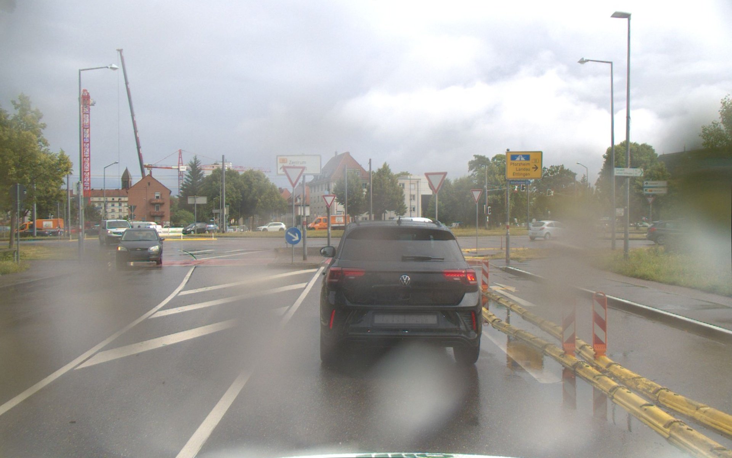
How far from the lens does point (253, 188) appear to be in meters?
24.9

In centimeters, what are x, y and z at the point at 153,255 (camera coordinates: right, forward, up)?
(-901, 2540, -120)

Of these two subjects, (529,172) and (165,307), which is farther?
(529,172)

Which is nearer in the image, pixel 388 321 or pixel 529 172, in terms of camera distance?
pixel 388 321

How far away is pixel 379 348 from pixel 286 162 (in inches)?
778

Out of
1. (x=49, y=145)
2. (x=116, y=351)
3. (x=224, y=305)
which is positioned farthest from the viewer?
(x=49, y=145)

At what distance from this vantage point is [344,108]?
2532 cm

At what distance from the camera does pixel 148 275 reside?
2530cm

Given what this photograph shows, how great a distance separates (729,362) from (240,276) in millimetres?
14099

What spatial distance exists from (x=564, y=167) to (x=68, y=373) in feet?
72.1

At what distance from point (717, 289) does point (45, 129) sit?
1419 inches

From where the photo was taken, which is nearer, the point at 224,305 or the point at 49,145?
the point at 224,305

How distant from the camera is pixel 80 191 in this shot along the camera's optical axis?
89.7ft

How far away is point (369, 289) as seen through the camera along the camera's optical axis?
6275mm

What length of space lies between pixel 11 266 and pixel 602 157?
866 inches

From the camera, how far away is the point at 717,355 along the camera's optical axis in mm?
7344

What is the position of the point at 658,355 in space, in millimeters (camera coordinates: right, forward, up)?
(3205, 6889, -1383)

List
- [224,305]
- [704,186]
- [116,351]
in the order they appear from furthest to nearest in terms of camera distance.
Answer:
1. [704,186]
2. [224,305]
3. [116,351]

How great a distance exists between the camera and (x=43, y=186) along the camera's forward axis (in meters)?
36.9

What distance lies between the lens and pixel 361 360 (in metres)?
6.13

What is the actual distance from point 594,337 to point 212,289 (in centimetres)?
1030

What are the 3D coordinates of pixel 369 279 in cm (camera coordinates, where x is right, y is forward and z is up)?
(-3, 626, -53)

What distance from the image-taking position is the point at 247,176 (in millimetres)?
25063
